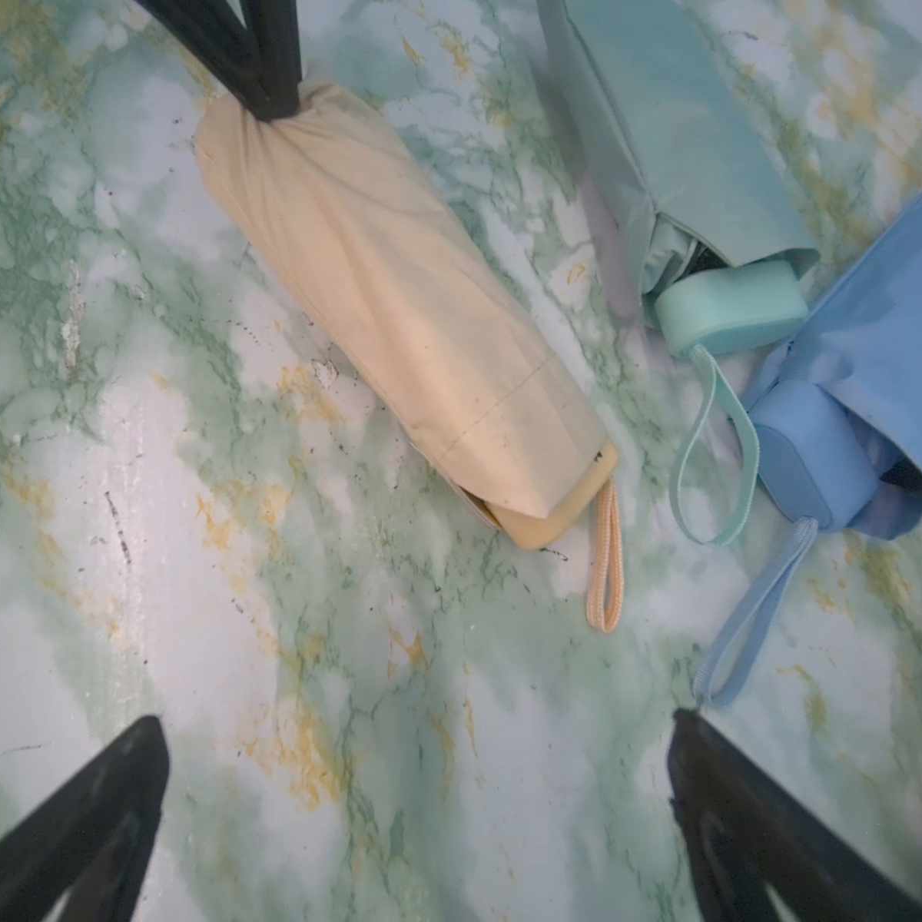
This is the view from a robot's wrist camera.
> Rejecting the object shown higher in the frame, which of the blue handle near (811, 453) or the mint handle near (728, 306) would be chosen?
the blue handle
> In a coordinate system for this image where y increases upward, would the mint handle near (728, 306) get a lower y value than the blue handle near (811, 453)?
no
> To push the blue handle near (811, 453) toward the gripper, which side of it should your hand go on, right or left, as seen from the camera?
right
